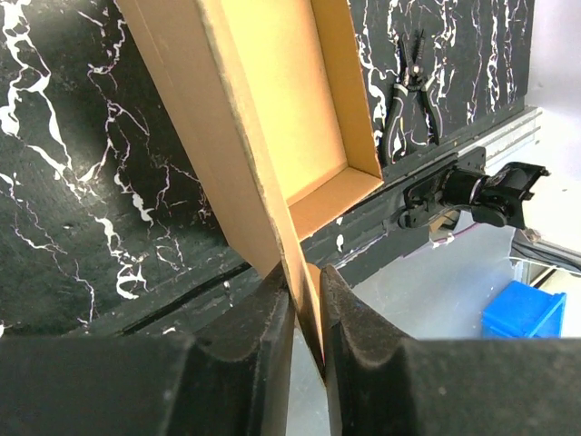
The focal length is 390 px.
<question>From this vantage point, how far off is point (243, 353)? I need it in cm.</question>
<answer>6.4 cm</answer>
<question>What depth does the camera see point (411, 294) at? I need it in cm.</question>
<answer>67.3 cm</answer>
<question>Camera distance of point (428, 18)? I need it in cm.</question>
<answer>50.1 cm</answer>
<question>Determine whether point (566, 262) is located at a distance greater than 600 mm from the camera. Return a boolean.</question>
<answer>True</answer>
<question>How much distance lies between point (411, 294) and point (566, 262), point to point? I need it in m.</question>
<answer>0.384 m</answer>
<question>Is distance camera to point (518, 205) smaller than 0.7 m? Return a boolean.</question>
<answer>True</answer>
